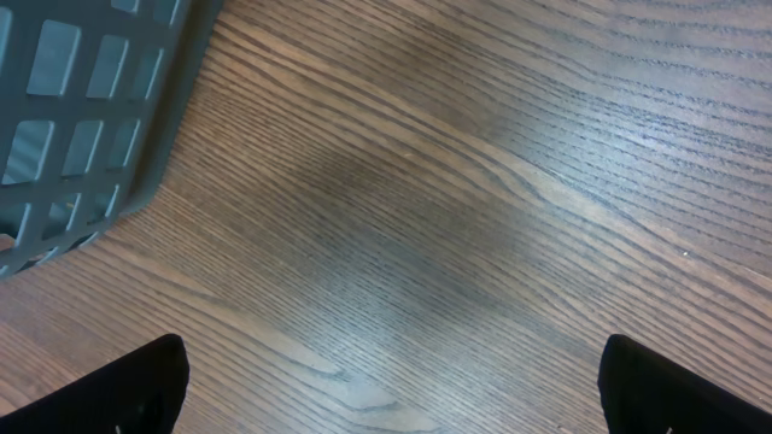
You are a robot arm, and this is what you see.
Input: Figure out the three-component gripper-frame offset to the grey plastic basket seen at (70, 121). A rough figure will do.
Output: Roughly 12 centimeters to the left, 4 centimeters up and 8 centimeters forward.
